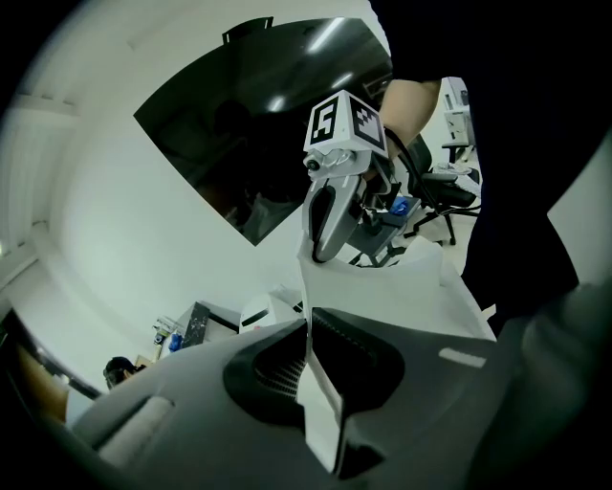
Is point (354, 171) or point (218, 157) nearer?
point (354, 171)

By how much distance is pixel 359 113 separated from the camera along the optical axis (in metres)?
0.12

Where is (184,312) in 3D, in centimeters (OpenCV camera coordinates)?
(-113.8, 65.6, 99.9)

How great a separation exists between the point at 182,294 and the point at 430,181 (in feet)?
6.71

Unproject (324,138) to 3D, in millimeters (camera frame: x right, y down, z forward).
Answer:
(18, -117, 144)

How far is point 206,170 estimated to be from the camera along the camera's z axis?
388mm

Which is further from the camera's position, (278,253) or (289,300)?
(289,300)

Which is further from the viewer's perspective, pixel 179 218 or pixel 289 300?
pixel 289 300

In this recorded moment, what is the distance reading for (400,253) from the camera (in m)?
1.13

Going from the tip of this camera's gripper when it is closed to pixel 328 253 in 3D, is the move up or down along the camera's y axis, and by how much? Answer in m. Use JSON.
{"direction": "up", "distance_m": 0.040}

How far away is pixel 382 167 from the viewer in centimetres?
14.0

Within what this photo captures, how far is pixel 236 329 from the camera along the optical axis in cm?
120.2

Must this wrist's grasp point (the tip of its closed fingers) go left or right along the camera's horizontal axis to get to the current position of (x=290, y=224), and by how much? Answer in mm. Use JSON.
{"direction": "left", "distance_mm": 138}

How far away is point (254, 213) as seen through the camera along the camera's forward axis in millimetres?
502

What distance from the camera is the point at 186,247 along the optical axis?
2.700 ft

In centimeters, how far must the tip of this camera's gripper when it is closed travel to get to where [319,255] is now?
6.3

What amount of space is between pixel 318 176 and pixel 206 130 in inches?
18.06

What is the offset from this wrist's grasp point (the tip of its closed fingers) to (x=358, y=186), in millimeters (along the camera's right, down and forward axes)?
(45, -112, 36)

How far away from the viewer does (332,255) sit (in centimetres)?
16.3

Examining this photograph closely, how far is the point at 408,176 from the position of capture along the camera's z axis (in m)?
0.96

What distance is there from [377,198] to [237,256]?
1011mm

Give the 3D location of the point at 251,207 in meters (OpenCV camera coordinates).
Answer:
(-0.205, -0.121, 0.488)

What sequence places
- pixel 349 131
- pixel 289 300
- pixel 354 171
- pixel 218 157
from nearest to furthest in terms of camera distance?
1. pixel 349 131
2. pixel 354 171
3. pixel 218 157
4. pixel 289 300

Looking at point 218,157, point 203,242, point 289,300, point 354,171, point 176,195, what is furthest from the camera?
point 289,300

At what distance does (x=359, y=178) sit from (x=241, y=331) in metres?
1.28

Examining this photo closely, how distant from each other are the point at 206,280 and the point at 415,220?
6.650 ft

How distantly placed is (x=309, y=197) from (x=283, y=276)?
3.450ft
